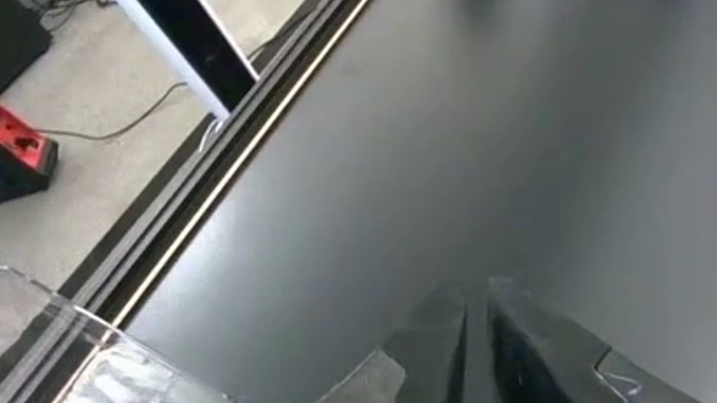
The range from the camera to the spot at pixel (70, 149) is 203.6 cm.
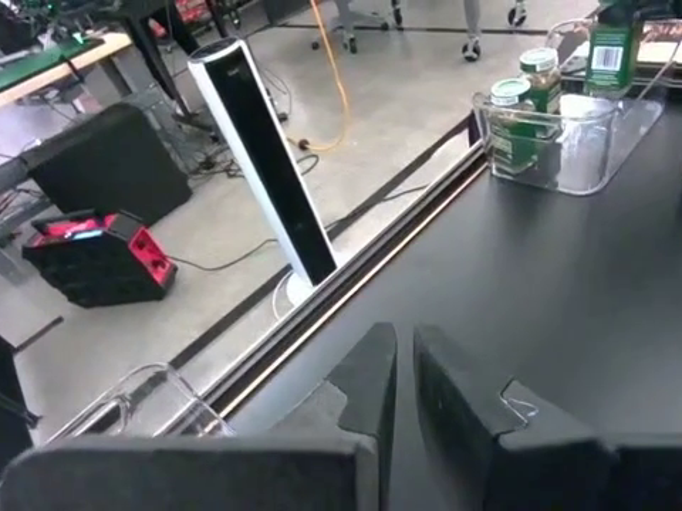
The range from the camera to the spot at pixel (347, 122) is 285.1 cm.
